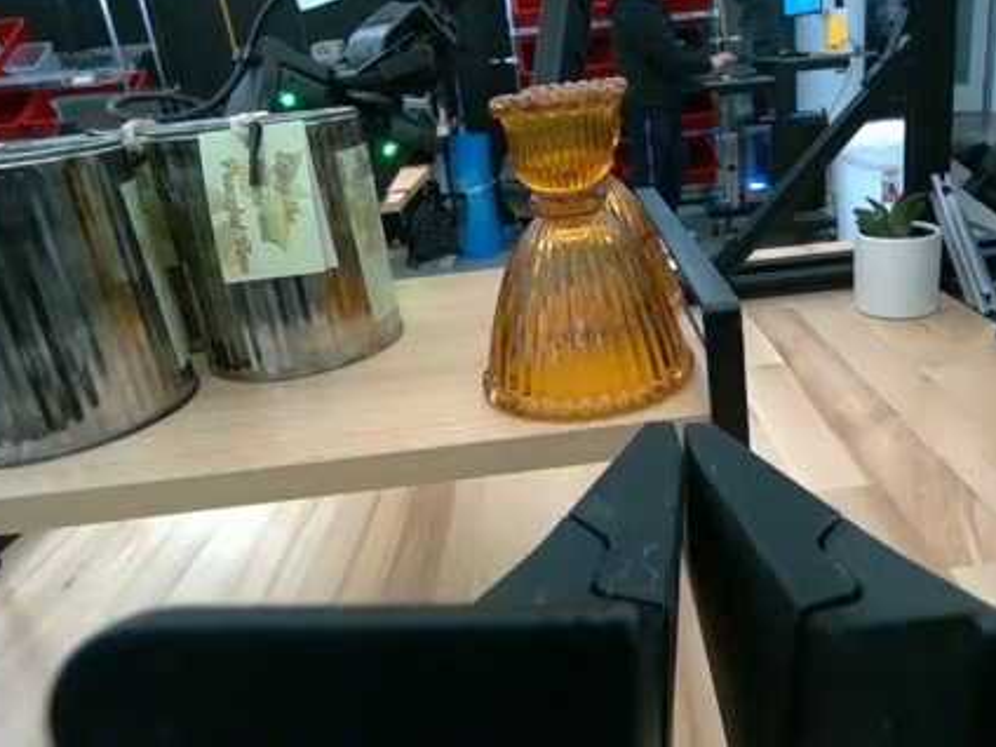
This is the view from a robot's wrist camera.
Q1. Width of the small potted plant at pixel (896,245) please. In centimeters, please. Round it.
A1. 7 cm

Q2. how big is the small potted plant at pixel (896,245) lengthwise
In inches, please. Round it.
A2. 4 in

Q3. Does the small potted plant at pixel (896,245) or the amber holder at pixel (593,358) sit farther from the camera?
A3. the small potted plant

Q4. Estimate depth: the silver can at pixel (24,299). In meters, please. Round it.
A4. 0.22 m

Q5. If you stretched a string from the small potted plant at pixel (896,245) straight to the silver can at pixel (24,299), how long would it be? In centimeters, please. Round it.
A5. 62 cm

